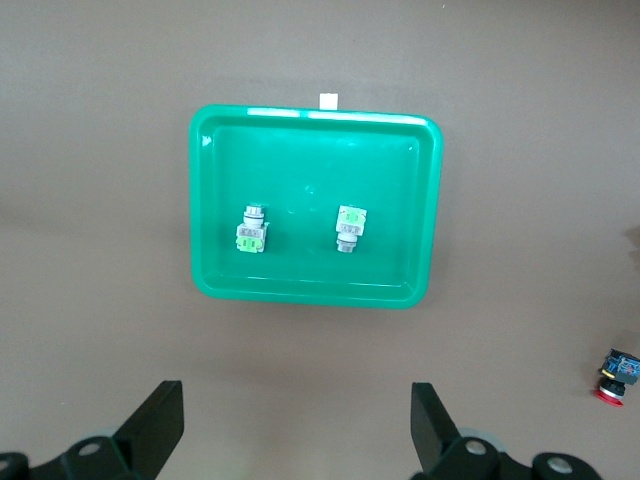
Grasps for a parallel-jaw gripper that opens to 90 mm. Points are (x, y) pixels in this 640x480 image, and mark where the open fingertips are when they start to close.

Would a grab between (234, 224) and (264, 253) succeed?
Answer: Yes

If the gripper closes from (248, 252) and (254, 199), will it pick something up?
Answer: Yes

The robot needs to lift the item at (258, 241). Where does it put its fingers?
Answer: [[234, 223], [274, 230]]

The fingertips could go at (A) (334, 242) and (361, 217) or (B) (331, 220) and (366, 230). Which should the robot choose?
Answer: B

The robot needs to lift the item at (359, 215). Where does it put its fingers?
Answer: [[328, 224], [368, 231]]

